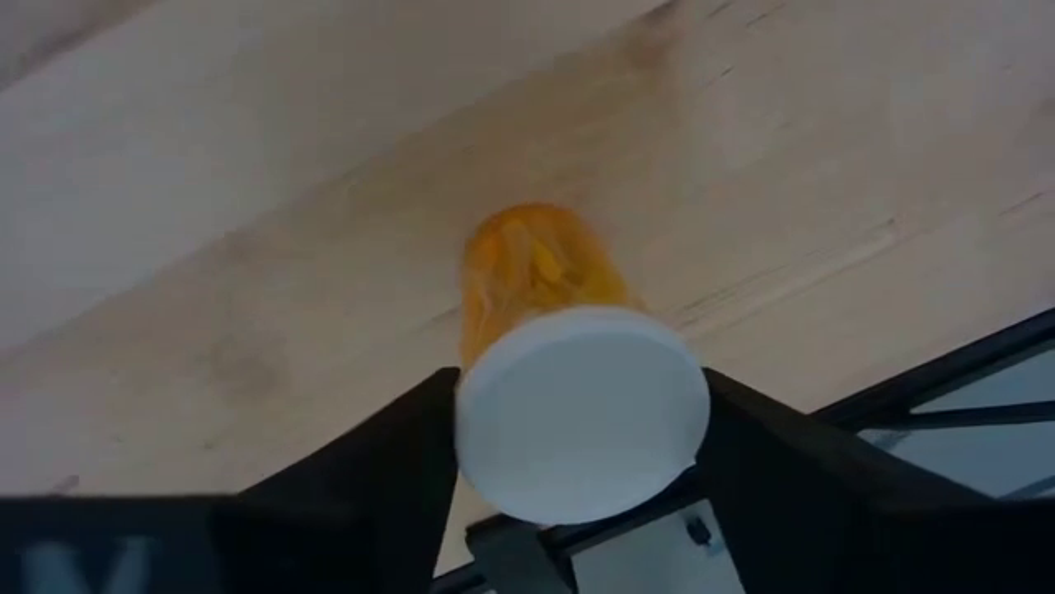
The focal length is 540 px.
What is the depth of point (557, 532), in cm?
20.4
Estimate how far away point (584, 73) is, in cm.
12.6
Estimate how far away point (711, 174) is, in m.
0.144
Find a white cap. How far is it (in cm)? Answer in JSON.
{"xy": [584, 398], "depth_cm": 9.2}
